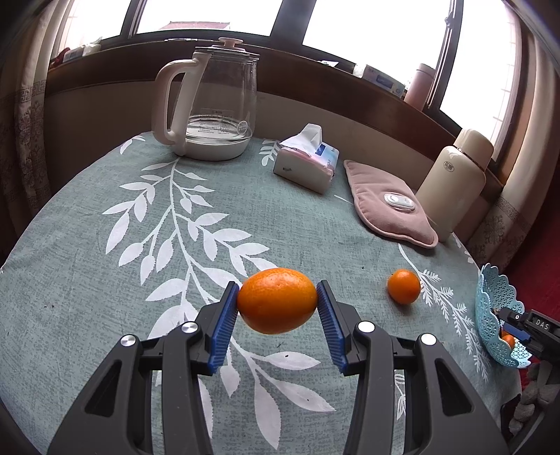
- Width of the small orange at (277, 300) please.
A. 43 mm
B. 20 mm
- A
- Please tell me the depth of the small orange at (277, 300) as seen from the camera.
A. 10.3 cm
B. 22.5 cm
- A
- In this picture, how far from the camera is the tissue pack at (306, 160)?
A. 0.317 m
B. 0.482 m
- A
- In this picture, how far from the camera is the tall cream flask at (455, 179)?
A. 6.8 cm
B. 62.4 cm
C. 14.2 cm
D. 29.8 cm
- D
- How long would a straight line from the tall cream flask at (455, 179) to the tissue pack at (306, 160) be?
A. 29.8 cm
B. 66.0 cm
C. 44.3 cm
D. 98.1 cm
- A
